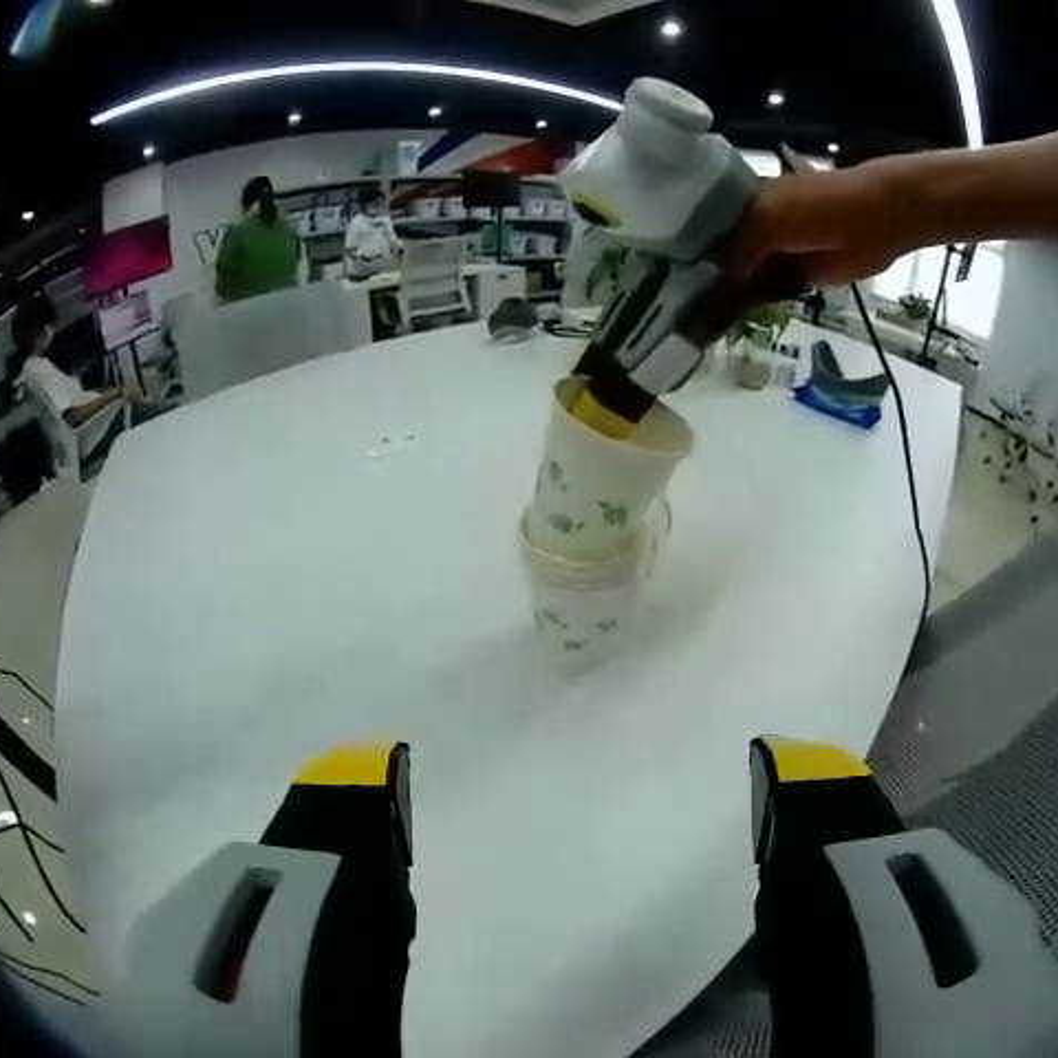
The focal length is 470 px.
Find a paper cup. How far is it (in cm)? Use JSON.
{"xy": [598, 483], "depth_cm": 22.0}
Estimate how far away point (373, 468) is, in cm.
51.0
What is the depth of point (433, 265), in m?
2.457
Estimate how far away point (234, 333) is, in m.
0.759
